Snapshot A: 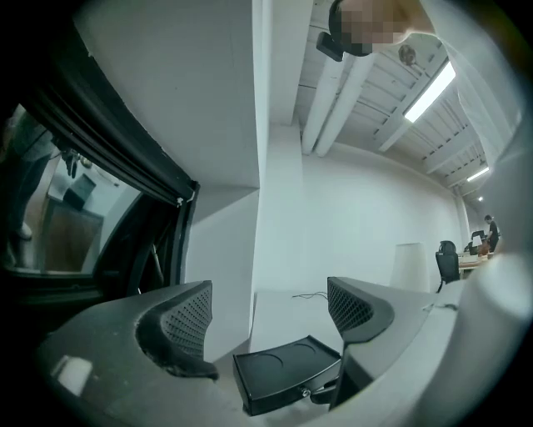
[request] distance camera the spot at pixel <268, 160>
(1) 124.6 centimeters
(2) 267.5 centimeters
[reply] 1
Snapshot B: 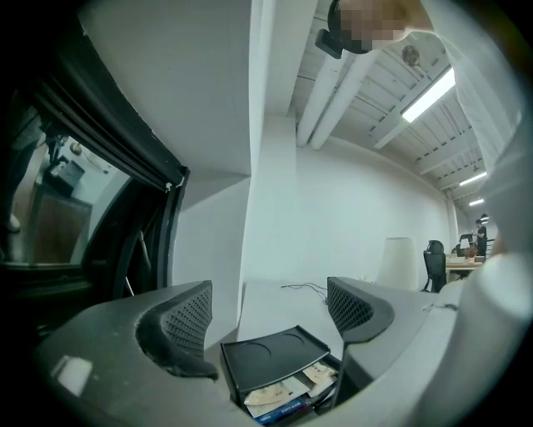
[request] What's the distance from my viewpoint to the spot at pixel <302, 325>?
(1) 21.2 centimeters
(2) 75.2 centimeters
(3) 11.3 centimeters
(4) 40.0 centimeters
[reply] 4
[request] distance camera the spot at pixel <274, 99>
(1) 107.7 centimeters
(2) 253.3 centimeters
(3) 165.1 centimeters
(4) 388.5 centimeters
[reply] 1
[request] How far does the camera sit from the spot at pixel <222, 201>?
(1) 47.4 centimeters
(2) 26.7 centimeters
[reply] 1
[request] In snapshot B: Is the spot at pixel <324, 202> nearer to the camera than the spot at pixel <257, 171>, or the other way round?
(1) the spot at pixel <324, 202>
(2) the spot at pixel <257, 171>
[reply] 2
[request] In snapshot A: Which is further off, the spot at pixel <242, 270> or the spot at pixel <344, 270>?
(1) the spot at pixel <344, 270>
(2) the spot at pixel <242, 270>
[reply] 1
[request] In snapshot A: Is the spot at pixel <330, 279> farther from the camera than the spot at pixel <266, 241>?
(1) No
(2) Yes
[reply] 1
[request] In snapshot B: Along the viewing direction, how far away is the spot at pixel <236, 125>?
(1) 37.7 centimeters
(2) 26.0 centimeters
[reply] 2
